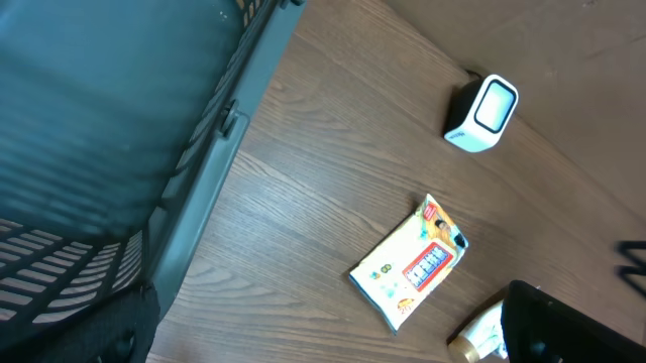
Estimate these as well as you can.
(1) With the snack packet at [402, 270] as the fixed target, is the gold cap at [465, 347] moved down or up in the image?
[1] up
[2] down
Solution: [1] up
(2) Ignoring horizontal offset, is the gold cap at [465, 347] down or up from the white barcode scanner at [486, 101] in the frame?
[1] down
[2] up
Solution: [1] down
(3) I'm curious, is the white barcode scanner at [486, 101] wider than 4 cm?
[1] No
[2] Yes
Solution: [2] Yes
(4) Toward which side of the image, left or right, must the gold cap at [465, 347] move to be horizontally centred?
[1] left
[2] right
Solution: [1] left
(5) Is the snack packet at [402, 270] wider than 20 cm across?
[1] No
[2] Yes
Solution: [1] No
